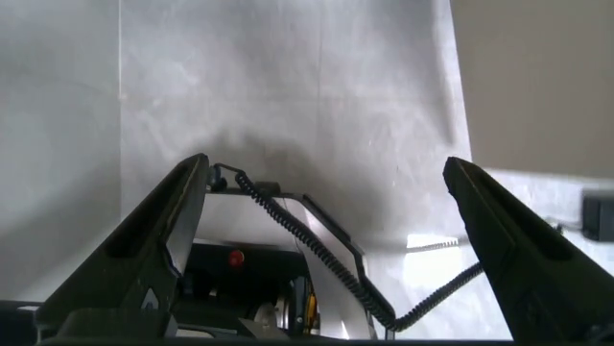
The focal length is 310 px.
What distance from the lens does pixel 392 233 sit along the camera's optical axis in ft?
2.575

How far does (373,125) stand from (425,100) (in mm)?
132

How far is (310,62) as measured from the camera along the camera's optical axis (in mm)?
775

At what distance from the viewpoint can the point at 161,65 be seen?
845 mm

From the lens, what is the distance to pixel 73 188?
0.735 meters

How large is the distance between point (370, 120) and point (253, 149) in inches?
12.05

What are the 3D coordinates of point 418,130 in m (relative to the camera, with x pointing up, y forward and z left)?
(0.099, 0.747, -0.267)

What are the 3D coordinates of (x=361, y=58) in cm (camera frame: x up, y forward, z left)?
(27.2, 75.2, -13.1)

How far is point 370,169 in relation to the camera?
77.3 cm

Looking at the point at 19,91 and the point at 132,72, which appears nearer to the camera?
the point at 19,91

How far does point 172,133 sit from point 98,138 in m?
0.178

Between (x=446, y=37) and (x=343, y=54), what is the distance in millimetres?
234

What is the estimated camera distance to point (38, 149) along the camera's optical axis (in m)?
0.656

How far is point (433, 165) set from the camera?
0.748 metres

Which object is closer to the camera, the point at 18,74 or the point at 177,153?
the point at 18,74

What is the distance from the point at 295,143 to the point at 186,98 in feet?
1.056

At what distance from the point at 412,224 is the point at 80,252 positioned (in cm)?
81.8

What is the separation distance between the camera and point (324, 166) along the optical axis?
79.0cm

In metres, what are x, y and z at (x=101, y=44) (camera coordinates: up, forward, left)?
(0.324, 0.795, 0.524)

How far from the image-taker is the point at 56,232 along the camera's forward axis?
2.302 feet

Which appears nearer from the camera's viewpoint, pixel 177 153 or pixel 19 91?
pixel 19 91
